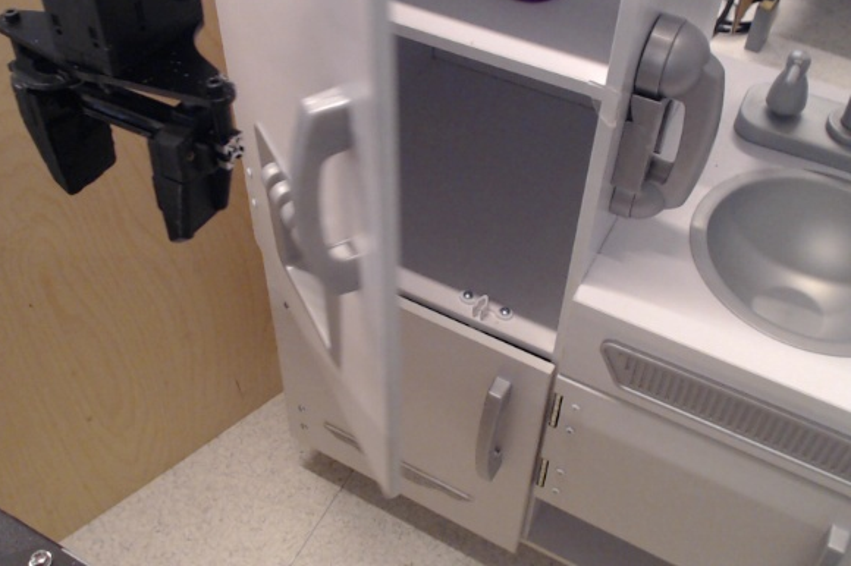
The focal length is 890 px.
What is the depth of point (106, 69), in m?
0.289
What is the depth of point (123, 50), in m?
0.288
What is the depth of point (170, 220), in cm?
31.9
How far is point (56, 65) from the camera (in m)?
0.324
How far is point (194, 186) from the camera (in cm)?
30.4
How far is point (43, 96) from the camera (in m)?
0.318
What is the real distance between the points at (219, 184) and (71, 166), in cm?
6.1
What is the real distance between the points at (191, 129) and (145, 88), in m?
0.019
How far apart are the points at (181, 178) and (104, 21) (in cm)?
5.6
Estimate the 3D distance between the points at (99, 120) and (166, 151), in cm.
6.9
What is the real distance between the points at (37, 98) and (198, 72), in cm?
6.7
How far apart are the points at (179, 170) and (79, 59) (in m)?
0.049
